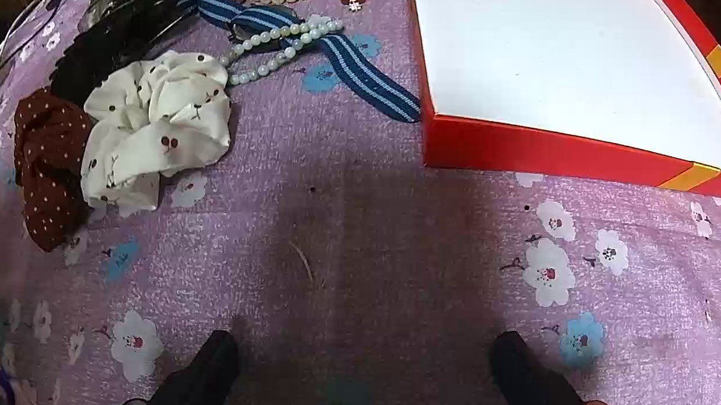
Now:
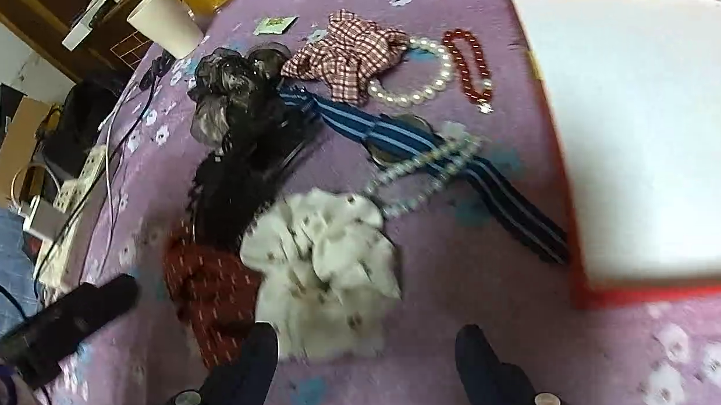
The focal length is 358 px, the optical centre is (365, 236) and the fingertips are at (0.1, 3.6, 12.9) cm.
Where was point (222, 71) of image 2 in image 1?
out of view
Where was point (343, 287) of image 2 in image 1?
[168, 120]
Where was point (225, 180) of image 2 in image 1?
[92, 53]
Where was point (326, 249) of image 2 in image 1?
[163, 90]
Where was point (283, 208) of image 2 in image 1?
[135, 66]
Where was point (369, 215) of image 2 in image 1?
[215, 72]
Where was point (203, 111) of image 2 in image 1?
[94, 7]
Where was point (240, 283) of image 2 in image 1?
[76, 128]
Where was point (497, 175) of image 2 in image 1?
[350, 46]
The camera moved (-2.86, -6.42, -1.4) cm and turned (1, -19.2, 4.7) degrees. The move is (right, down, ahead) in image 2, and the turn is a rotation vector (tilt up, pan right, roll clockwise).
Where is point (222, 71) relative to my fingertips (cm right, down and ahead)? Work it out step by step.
In image 1: out of view, so can't triangulate
Depth by eye: about 24.1 cm
Right of the camera: about -11.1 cm
Down from the camera: about -12.9 cm
From the fingertips = (right, down, depth) - fingertips = (-11.1, -12.9, 24.1) - (0.1, 3.6, 12.9) = (-11.2, -16.5, 11.2) cm
Between the fingers? no
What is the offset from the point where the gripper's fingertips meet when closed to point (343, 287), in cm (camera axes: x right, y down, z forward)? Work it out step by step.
In image 1: (168, 120)
Lens distortion: too large to triangulate
Depth by eye: about 16.8 cm
Right of the camera = (x - centre x) * depth / focal length = (343 - 365) * 16.8 / 358 = -1.0 cm
Down from the camera = (y - centre y) * depth / focal length = (287 - 236) * 16.8 / 358 = 2.4 cm
From the fingertips = (right, down, depth) - fingertips = (-1.0, 2.4, 16.8) - (0.1, 3.6, 12.9) = (-1.1, -1.2, 3.9) cm
Between the fingers? no
